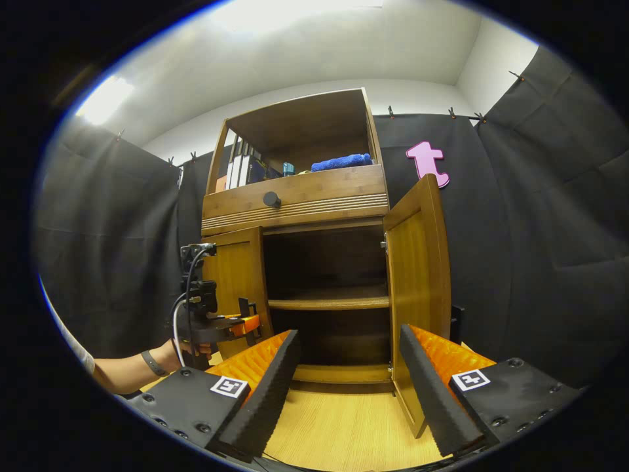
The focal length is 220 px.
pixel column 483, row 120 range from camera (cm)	76.2
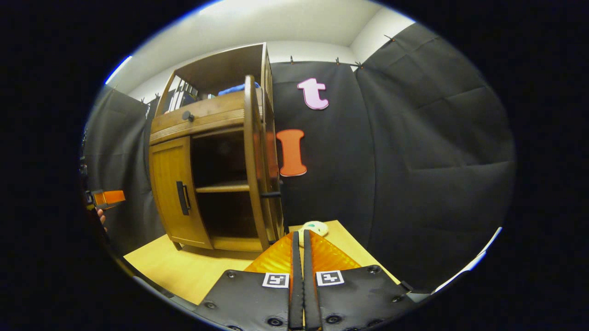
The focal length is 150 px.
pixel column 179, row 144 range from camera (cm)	42.0
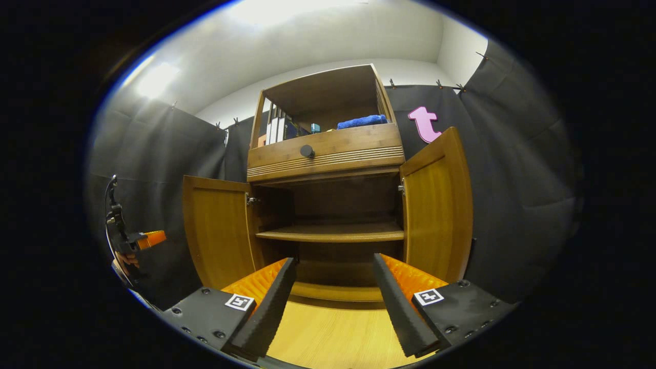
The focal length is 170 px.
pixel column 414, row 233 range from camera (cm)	36.3
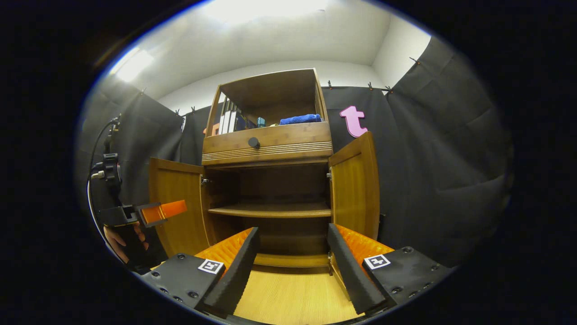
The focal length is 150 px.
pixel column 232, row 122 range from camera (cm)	71.8
